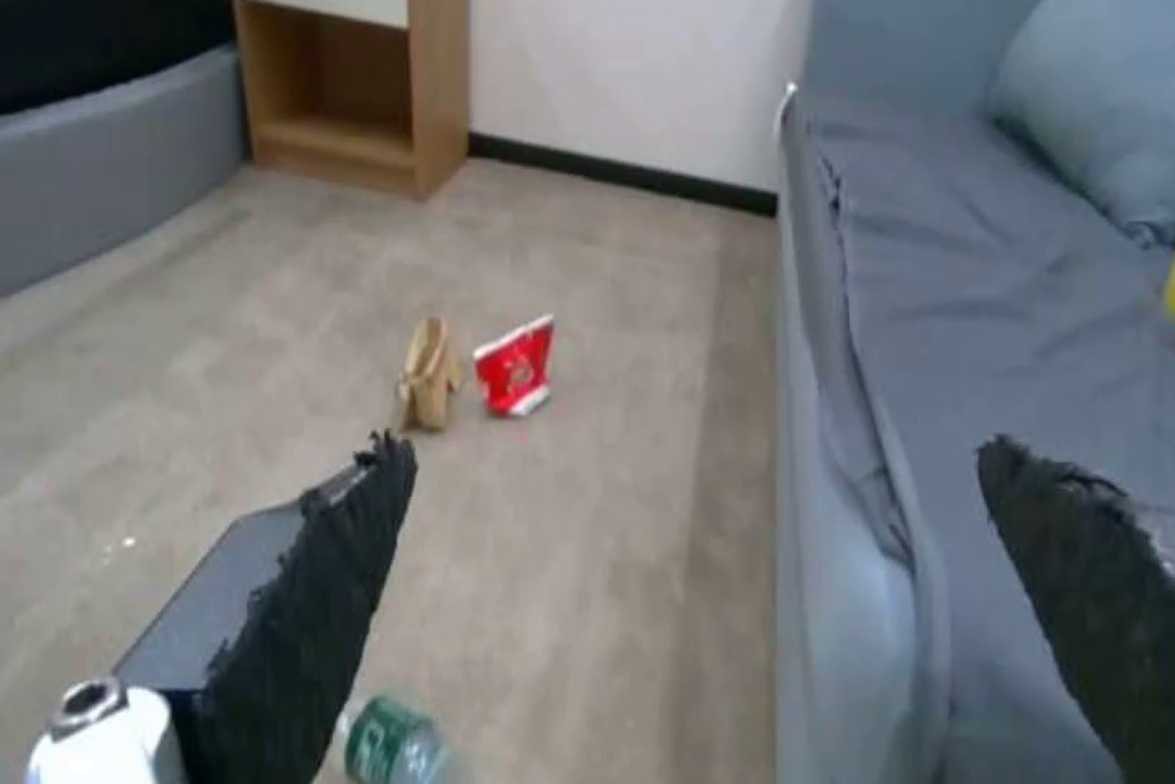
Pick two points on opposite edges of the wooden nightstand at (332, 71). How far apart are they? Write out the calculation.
True span ≈ 49.3 cm
Edge pixels: (244, 71), (466, 71)
Span in the image = 466 - 244 = 222 px
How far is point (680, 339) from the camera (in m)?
1.309
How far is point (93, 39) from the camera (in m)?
1.199
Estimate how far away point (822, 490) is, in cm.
50.4
